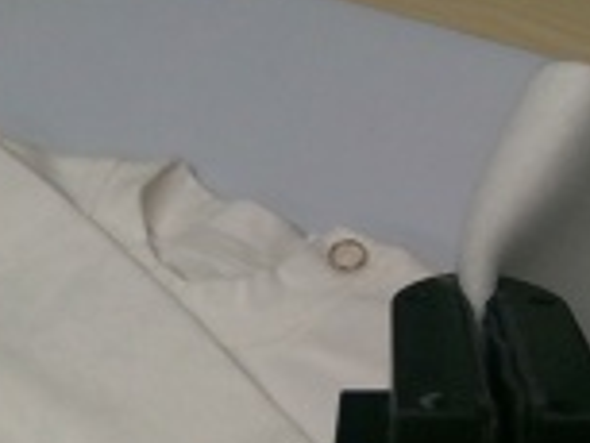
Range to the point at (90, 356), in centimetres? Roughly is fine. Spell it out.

twenty-six centimetres

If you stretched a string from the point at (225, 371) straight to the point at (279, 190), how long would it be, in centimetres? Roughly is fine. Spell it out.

eight centimetres

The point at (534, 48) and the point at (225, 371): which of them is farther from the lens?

the point at (534, 48)

